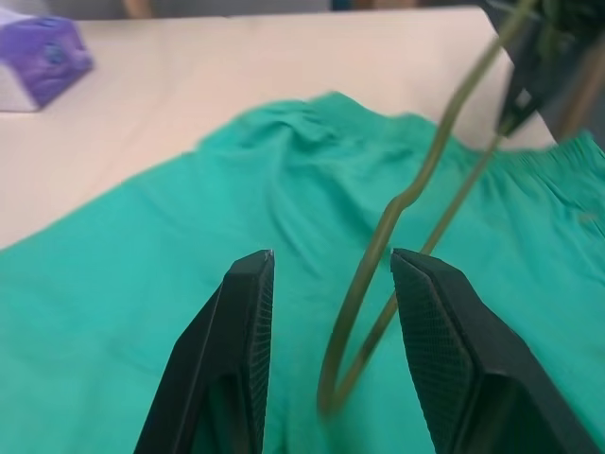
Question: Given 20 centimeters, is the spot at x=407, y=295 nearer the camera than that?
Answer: Yes

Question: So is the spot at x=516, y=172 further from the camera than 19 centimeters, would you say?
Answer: Yes

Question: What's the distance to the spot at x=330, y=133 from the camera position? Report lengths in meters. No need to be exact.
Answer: 0.30

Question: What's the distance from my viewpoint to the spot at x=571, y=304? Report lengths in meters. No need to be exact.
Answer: 0.20

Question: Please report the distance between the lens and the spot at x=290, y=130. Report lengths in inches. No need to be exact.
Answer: 11

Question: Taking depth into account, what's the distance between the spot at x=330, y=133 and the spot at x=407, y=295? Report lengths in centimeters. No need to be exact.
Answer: 23

